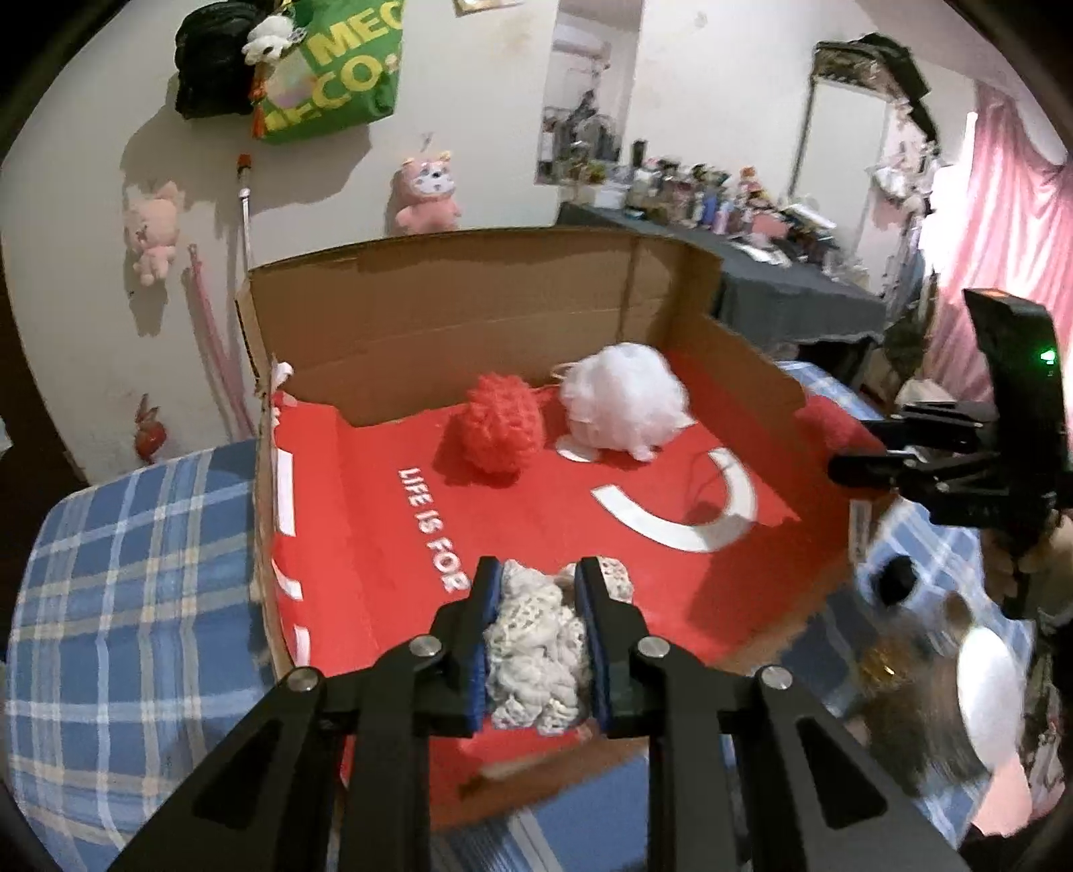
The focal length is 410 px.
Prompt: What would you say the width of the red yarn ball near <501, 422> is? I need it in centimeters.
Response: Around 5.0 centimeters, I'd say.

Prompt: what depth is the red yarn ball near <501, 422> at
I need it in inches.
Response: 9.0 inches or so.

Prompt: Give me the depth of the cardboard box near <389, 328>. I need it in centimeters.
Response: Close to 25.0 centimeters.

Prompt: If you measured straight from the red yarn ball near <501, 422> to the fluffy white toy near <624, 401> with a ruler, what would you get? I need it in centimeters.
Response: About 8.4 centimeters.

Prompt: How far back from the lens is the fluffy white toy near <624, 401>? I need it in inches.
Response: About 10.3 inches.

